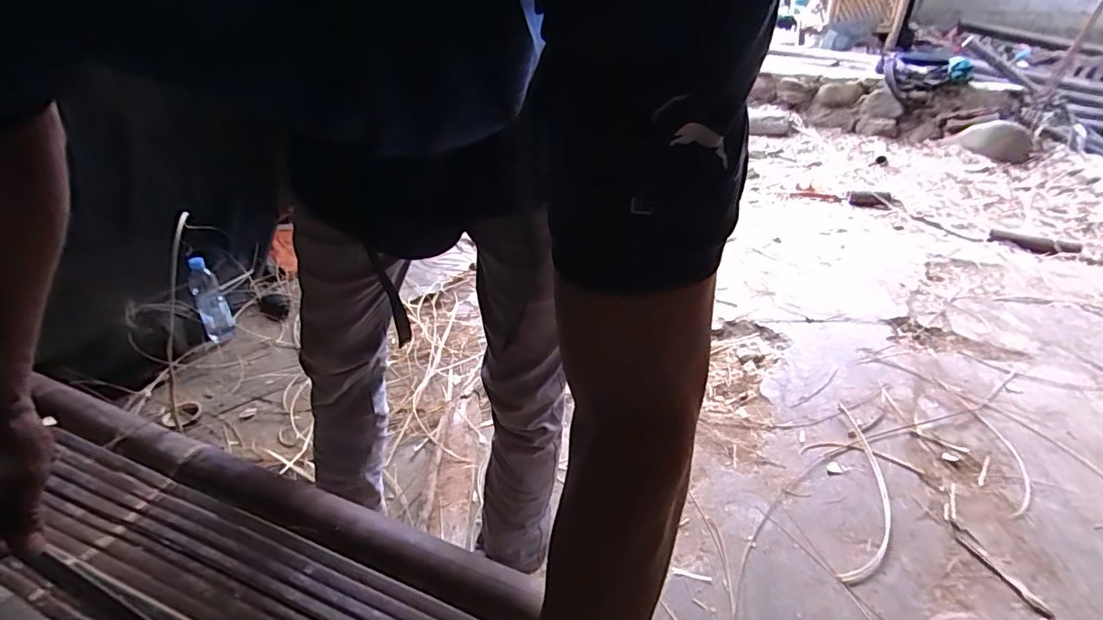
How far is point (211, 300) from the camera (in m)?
1.343
